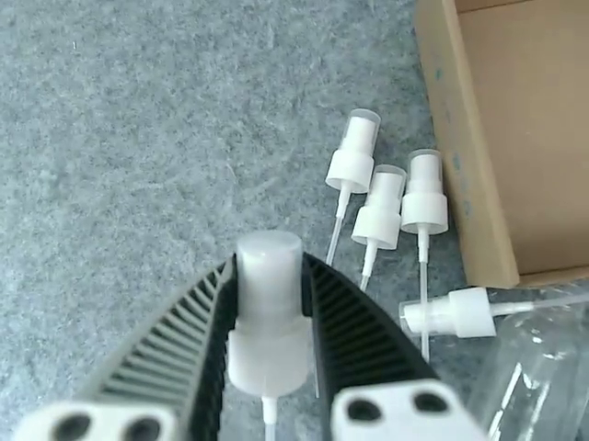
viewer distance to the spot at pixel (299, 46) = 0.237 meters
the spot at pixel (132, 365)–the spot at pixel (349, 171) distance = 0.143 meters
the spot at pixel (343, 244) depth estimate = 0.218 meters
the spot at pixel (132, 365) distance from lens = 0.087 meters
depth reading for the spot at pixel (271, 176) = 0.228 meters
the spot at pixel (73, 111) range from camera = 0.250 meters
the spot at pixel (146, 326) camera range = 0.097 meters
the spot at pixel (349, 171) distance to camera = 0.204 meters
